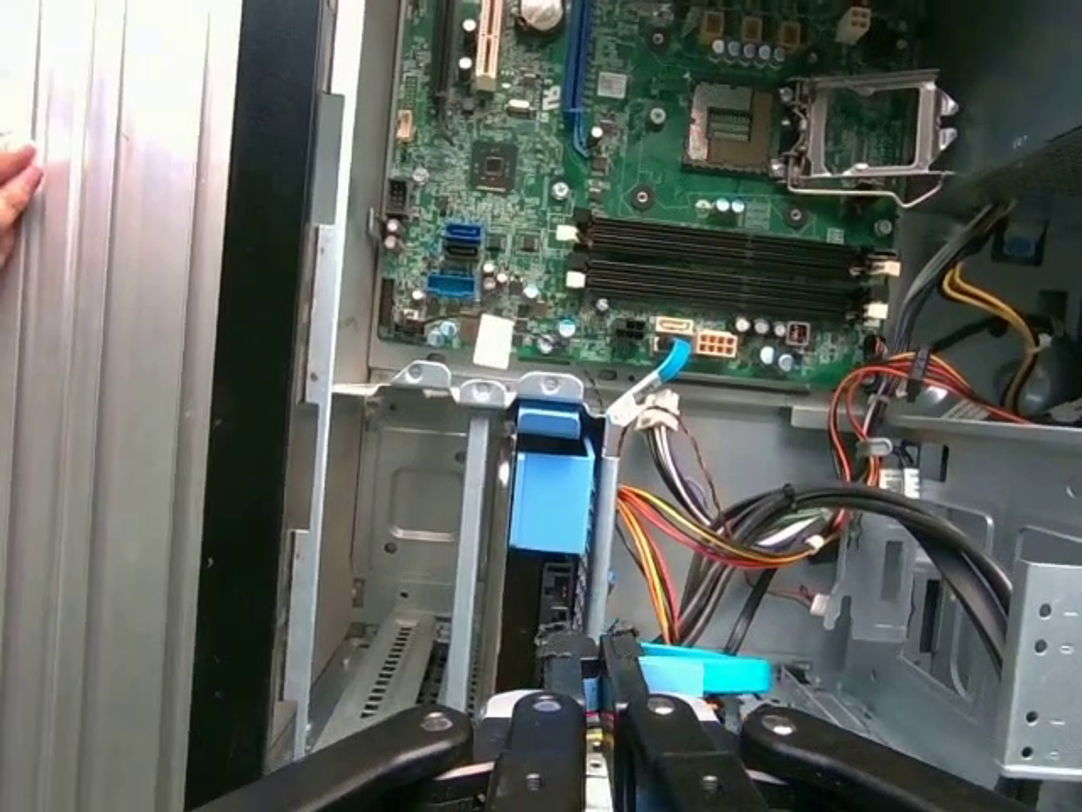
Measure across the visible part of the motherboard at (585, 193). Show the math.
True span: about 25.1 cm
Edges: (386, 193), (930, 193)
Span in pixels = 930 - 386 = 544 px
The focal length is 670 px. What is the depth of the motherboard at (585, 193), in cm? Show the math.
Depth = focal length * true span / span in pixels = 670 * 25.1 / 544 = 30.9 cm
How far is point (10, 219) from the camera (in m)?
0.321
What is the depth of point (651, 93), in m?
0.317
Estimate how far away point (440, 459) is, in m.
0.335
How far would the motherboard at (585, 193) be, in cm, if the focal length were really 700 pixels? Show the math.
Depth = focal length * true span / span in pixels = 700 * 25.1 / 544 = 32.3 cm
